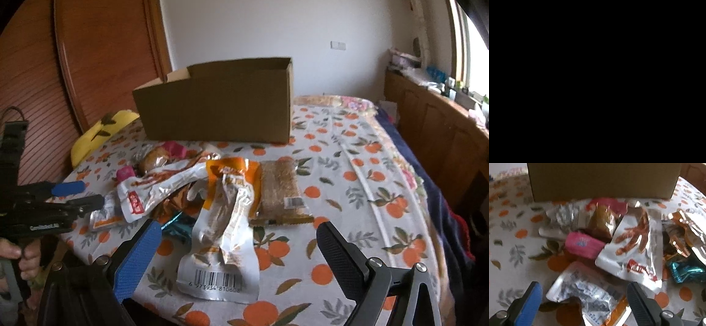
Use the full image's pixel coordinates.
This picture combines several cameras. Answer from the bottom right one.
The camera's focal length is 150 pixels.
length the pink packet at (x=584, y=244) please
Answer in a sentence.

Physically, the pink packet at (x=584, y=244) is about 0.041 m in length.

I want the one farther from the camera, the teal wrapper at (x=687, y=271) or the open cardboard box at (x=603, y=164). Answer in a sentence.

Of the teal wrapper at (x=687, y=271) and the open cardboard box at (x=603, y=164), the one sitting further away is the open cardboard box.

